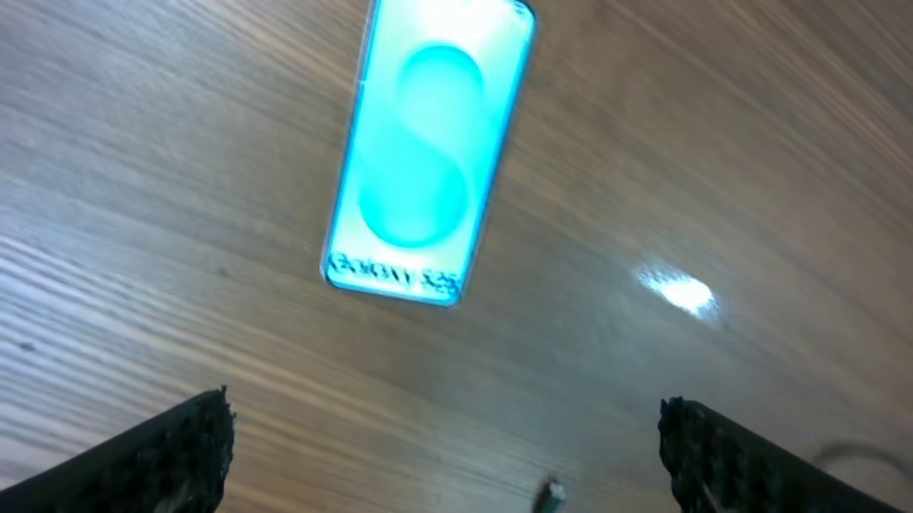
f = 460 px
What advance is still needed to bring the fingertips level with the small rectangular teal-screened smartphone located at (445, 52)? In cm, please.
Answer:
About 14.8 centimeters, forward only.
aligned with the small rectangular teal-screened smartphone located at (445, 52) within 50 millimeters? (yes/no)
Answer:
no
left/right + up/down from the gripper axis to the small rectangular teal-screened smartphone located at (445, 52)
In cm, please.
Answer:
You'd move 0.5 centimeters left and 6.4 centimeters up.
